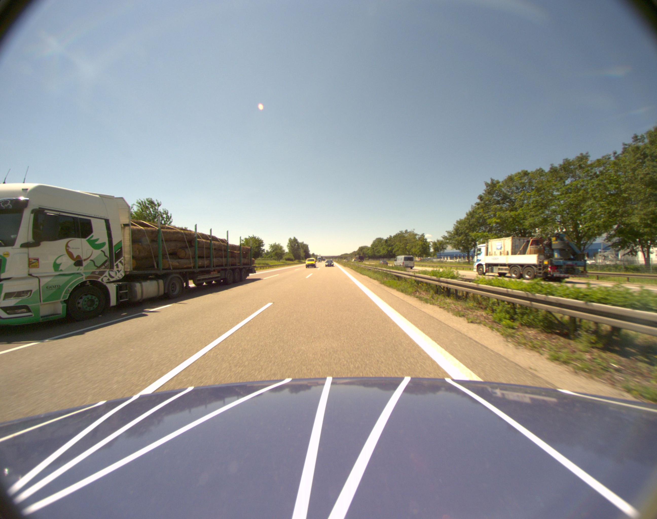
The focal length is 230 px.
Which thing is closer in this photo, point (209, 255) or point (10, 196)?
point (10, 196)

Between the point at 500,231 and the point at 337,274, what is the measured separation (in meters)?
52.8

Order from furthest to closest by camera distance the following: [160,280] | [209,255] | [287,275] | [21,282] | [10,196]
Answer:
1. [287,275]
2. [209,255]
3. [160,280]
4. [10,196]
5. [21,282]

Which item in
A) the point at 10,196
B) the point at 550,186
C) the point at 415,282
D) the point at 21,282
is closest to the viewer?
the point at 21,282

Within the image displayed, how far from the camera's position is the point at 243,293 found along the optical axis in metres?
12.3

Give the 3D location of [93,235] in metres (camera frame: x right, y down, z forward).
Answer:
(-7.02, -0.80, 6.87)

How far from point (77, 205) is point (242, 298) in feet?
19.7

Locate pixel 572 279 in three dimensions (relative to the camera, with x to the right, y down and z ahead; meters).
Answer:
(16.32, 1.19, 15.54)

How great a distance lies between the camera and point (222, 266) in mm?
15381

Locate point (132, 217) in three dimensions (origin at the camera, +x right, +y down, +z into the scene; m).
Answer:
(-7.06, -1.59, 8.26)

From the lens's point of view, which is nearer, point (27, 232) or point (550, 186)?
point (27, 232)

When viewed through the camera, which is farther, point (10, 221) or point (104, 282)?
point (104, 282)

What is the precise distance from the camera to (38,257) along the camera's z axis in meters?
5.60

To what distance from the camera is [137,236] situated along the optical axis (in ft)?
29.2

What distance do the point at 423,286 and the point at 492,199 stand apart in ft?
169

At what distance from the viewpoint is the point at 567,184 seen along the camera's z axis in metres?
37.4

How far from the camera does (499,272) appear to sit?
21309 millimetres

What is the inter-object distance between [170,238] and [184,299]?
2.93m

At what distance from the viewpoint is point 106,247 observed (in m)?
7.24

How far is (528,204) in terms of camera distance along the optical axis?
4184 cm

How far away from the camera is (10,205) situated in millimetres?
5714

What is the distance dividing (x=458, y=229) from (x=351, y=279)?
5461 centimetres

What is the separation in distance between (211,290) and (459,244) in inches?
2421
